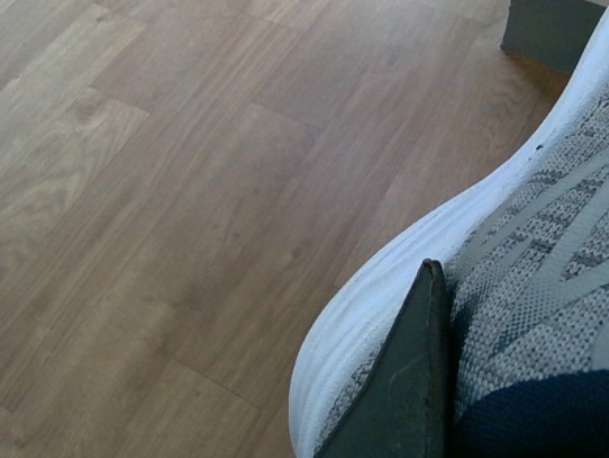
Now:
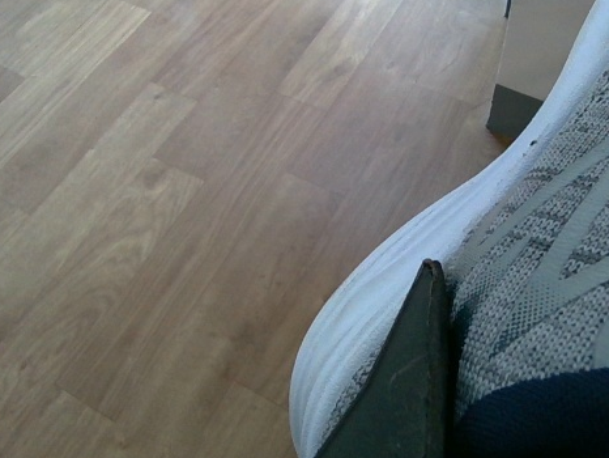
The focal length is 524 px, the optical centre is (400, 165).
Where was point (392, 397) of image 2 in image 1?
on the gripper
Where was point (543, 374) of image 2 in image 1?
on the gripper
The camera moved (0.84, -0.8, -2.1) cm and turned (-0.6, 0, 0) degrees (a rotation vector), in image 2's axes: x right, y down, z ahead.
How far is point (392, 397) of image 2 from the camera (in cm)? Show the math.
Same point in image 1: it moves with the camera, so can't triangulate
Estimated depth ≈ 6.3 cm
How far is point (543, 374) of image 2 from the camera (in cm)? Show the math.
Same point in image 1: it moves with the camera, so can't triangulate
Estimated depth ≈ 6.3 cm
